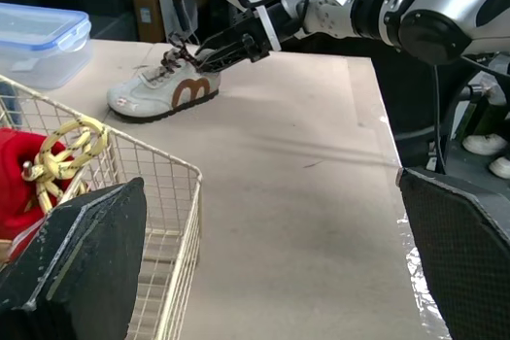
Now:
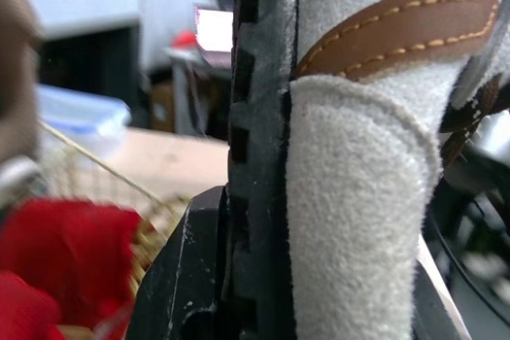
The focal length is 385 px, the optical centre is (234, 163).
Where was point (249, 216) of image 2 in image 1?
moved
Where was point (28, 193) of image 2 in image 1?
out of view
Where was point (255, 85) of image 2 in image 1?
moved
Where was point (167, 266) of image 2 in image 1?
on the gripper
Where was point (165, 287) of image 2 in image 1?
on the gripper
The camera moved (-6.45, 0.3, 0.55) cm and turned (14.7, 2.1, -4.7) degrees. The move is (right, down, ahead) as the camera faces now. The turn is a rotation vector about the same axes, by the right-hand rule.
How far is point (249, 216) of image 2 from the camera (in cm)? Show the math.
Same point in image 1: it moved, so can't triangulate
Depth ≈ 5.8 cm
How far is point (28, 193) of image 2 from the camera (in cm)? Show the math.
Same point in image 1: out of view, so can't triangulate
Depth ≈ 17.6 cm
